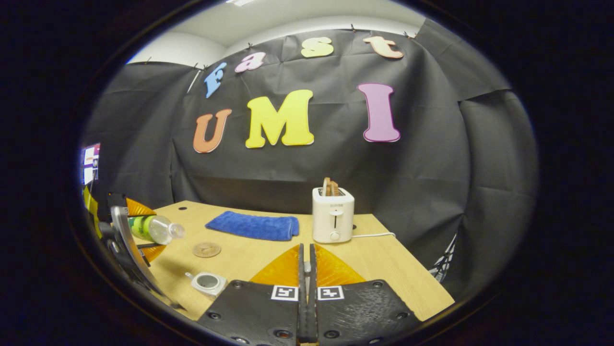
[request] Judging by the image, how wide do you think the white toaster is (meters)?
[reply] 0.117 m
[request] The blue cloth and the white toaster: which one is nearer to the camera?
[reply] The white toaster
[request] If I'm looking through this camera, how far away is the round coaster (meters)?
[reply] 0.339 m
